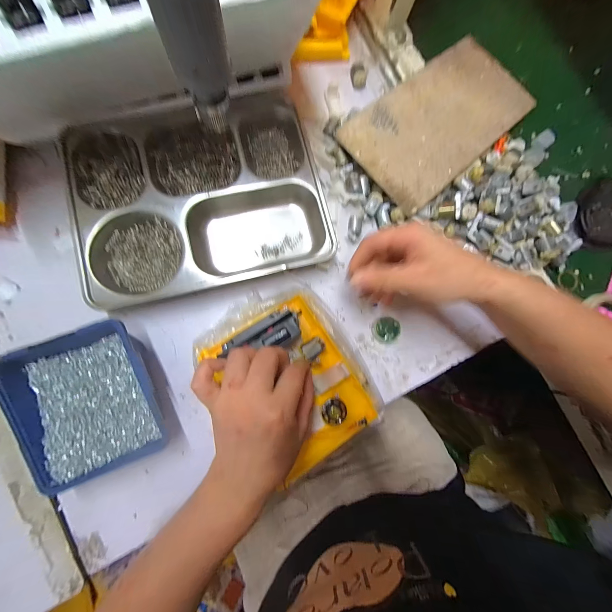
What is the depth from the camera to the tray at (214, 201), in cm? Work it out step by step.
Opposite edges: (71, 219), (317, 171)
True size across the view ≈ 30.9 cm
Apparent size = √((317 − 71)² + (219 − 171)²) = 251 px
Focal length ≈ 260 px
Distance = focal length × true size ÷ apparent size = 260 × 30.9 ÷ 251 = 32.0 cm
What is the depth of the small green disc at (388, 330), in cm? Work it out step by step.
Opposite edges: (373, 329), (400, 329)
True size across the view ≈ 3.6 cm
Apparent size = 400 − 373 = 27 px
Distance = focal length × true size ÷ apparent size = 260 × 3.6 ÷ 27 = 34.7 cm
